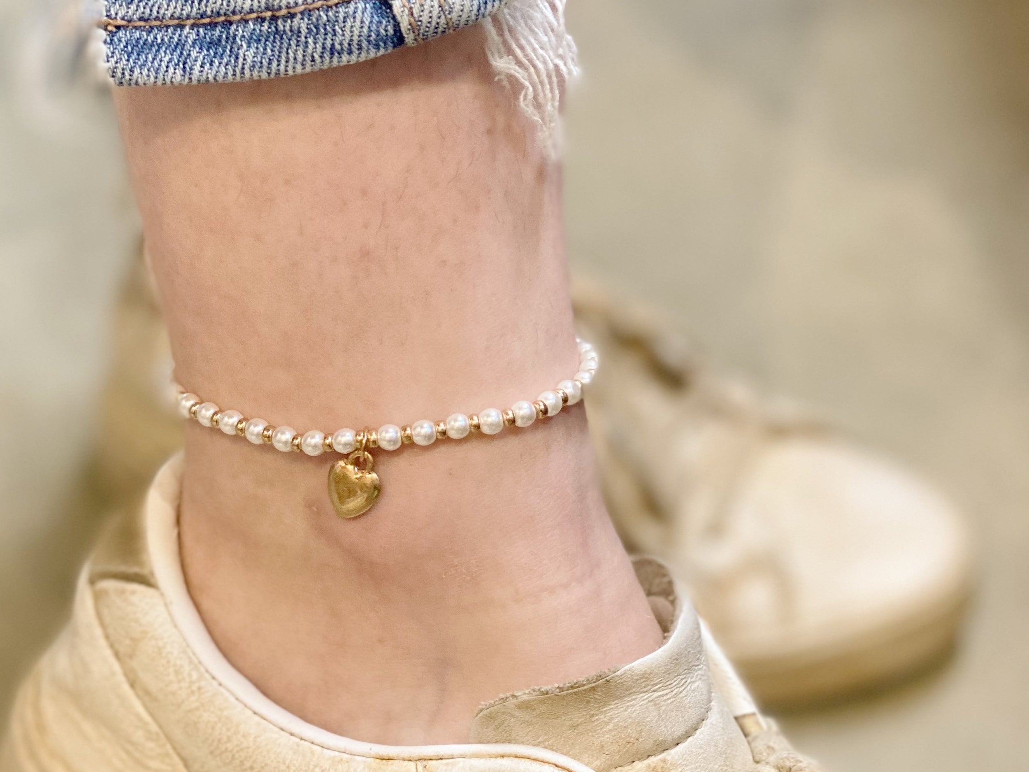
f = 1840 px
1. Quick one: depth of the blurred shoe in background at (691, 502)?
18.4 inches, roughly.
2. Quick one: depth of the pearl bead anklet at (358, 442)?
11.4 inches, roughly.
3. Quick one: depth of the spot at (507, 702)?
11.6 inches, roughly.
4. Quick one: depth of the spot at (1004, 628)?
18.6 inches, roughly.
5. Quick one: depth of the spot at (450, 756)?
11.6 inches, roughly.
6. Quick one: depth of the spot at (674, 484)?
18.4 inches, roughly.
